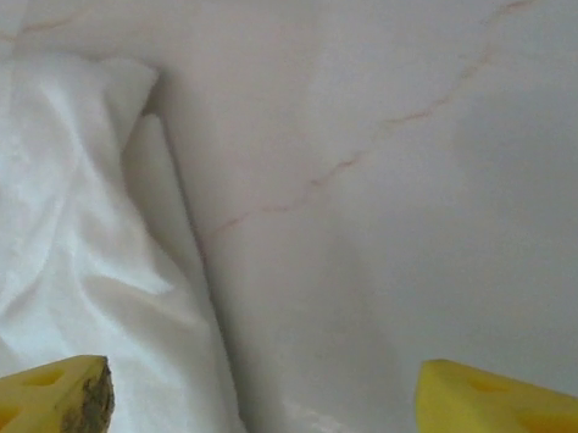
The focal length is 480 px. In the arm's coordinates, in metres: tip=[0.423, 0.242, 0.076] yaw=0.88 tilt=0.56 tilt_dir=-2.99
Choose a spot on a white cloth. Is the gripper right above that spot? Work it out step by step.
White cloth: pixel (31, 264)
Spot straight below the gripper: (344, 300)
Gap right in the image ≈ -0.113 m
Gap up in the image ≈ 0.004 m
Image right, in the arm's axes = (cos(yaw), sin(yaw)) = (cos(0.88), sin(0.88)) = (0.637, 0.771)
Image up, in the arm's axes = (-sin(yaw), cos(yaw)) = (-0.771, 0.637)
Move = gap right · image right + gap up · image up = -0.113 · (0.637, 0.771) + 0.004 · (-0.771, 0.637) = (-0.075, -0.085) m
New position = tip + move = (0.423, 0.242) + (-0.075, -0.085) = (0.348, 0.157) m
Distance to move = √((-0.075)² + (-0.085)²) = 0.113 m
Lined up (within 0.02 m)? 0.113 ≥ 0.02, so no
